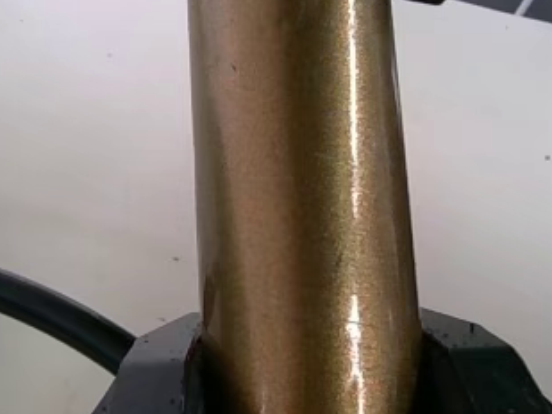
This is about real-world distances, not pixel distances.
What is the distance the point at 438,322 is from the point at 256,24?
0.137 feet

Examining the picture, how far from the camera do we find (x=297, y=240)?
76mm

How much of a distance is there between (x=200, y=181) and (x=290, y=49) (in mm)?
19

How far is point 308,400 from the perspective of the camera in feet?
0.231

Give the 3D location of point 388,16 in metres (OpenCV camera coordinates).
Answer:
(0.015, -0.025, 0.096)

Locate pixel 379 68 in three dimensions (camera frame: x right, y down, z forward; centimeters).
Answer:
(1.3, -1.7, 8.8)

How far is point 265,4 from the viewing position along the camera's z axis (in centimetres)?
8.4

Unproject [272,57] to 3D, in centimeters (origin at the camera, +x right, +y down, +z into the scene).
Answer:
(0.0, -1.7, 8.3)

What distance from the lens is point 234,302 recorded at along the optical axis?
77 mm

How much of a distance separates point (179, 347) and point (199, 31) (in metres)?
0.040

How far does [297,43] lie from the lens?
83 mm

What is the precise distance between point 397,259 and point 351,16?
3.0 cm

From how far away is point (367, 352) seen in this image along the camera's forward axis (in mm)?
73

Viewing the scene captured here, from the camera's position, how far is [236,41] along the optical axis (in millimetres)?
85

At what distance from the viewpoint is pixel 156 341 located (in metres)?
0.080

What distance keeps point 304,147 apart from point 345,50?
13 millimetres

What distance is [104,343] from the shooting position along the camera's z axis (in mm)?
115
